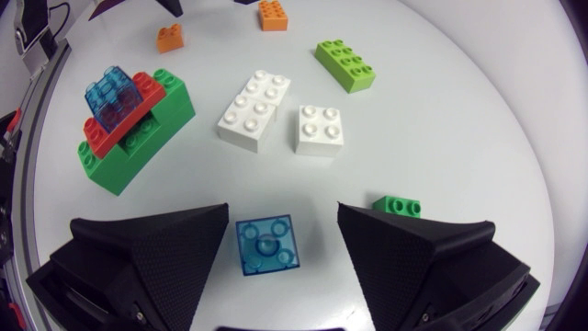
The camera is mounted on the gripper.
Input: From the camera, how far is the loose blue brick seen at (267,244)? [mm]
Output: 106
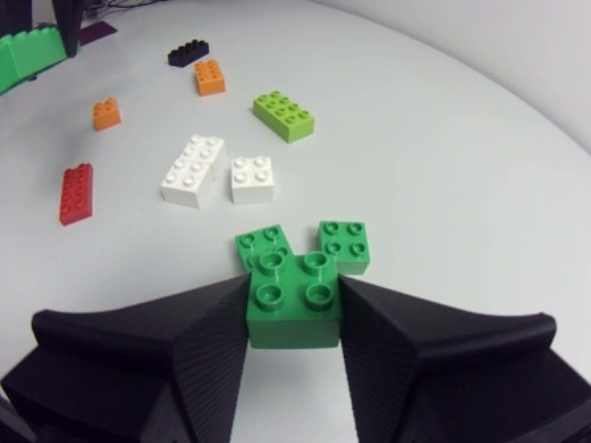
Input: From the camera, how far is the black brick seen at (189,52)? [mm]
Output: 374
